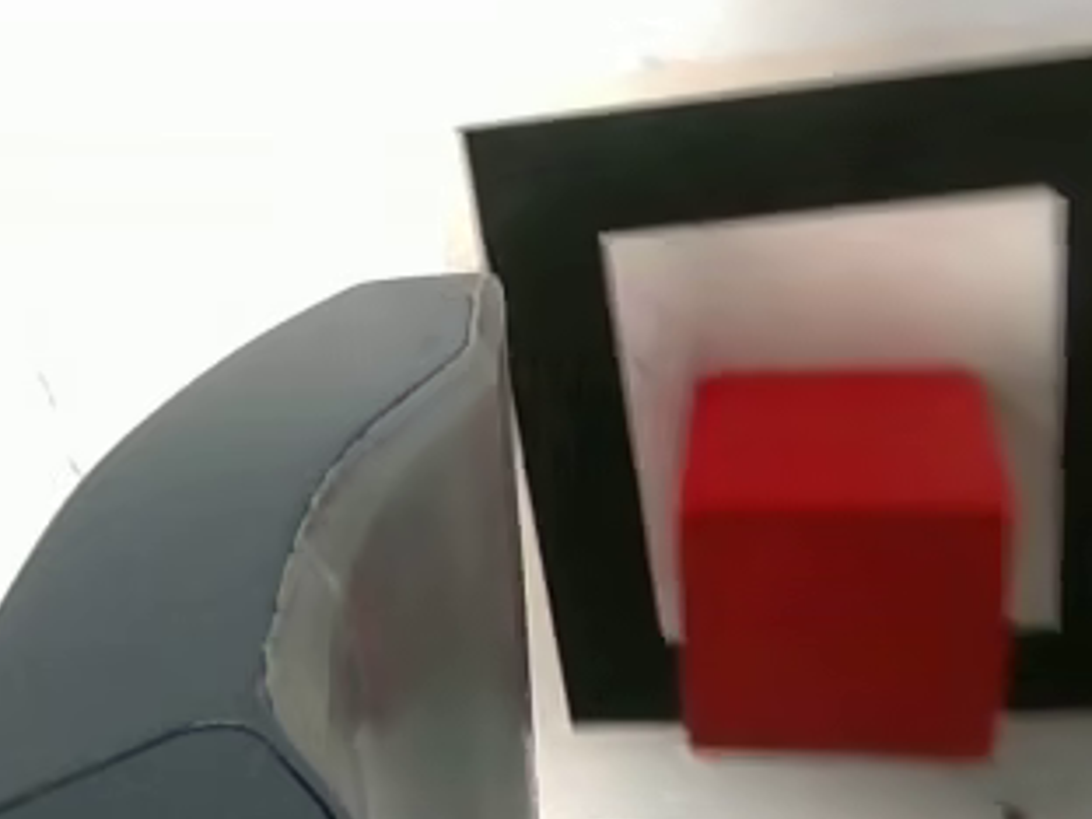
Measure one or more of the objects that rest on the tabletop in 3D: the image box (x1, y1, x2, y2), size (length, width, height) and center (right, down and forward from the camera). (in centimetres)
red cube: [679, 371, 1012, 756], [4.0, 3.8, 4.1], [4.0, 1.8, 19.1] cm

